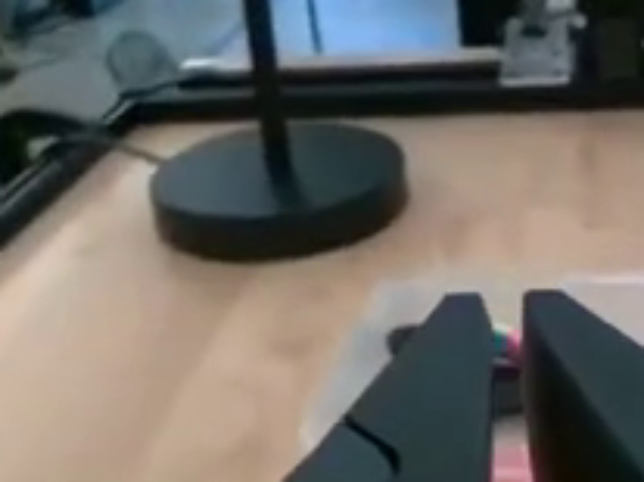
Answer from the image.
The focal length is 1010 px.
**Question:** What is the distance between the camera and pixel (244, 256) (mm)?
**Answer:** about 566 mm

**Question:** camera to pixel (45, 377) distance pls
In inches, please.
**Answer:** about 19 in

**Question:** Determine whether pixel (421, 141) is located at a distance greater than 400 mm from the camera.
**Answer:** yep

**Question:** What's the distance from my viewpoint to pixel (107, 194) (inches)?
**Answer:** about 27 in

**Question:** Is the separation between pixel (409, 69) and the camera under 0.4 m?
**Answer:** nope

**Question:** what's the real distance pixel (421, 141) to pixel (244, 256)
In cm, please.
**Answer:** about 20 cm

